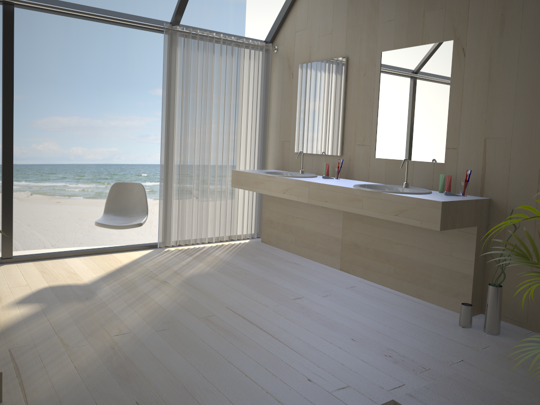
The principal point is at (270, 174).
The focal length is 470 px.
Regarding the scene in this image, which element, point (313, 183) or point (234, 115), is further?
point (234, 115)

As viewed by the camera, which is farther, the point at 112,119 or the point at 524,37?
the point at 112,119

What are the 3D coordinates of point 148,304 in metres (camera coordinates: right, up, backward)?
(-0.78, -0.84, -3.00)

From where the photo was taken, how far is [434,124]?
340cm

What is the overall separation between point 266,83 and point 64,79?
10261mm

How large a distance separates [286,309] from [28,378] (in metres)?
1.52

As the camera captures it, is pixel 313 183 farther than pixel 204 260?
No

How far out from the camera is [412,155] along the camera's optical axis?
11.7 feet

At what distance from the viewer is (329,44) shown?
4.30m

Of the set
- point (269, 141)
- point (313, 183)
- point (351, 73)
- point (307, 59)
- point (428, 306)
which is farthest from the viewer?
point (269, 141)

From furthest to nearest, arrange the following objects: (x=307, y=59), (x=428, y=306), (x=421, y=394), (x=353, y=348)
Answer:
(x=307, y=59) → (x=428, y=306) → (x=353, y=348) → (x=421, y=394)

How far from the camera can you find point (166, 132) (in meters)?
4.33

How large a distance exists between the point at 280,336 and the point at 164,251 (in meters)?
2.09

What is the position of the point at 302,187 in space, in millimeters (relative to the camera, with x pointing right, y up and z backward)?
(263, -110, -3792)

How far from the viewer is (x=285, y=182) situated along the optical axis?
3976 millimetres

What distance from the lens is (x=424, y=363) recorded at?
2.35m

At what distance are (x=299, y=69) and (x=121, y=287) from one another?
8.62ft

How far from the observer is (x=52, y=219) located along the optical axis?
13412 mm

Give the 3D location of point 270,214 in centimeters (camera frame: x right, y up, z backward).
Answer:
(0, -42, -484)

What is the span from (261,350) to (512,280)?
167cm

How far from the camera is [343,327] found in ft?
9.10

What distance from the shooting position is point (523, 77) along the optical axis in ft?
9.44

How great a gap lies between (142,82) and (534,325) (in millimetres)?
13068
